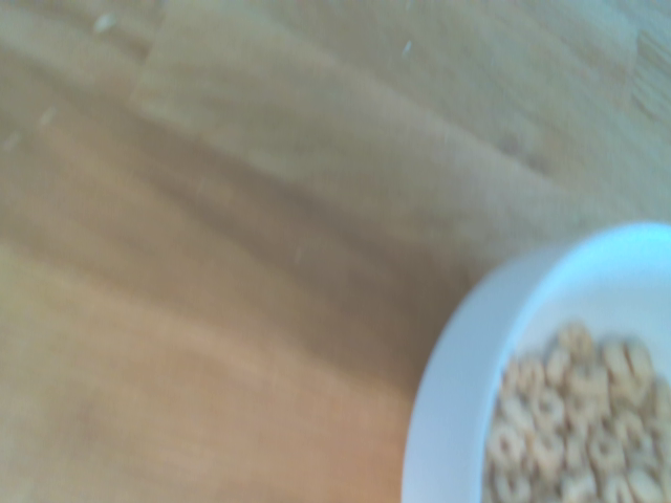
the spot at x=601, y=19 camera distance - 0.273 metres.
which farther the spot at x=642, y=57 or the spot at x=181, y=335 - The spot at x=642, y=57.
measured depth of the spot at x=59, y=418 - 0.156 metres.
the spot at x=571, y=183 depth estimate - 0.248 metres.
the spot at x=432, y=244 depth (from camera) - 0.215 metres.
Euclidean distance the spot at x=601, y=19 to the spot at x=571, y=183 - 0.080 metres.
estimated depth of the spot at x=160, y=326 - 0.171 metres.
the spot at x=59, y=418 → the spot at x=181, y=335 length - 0.035 metres.
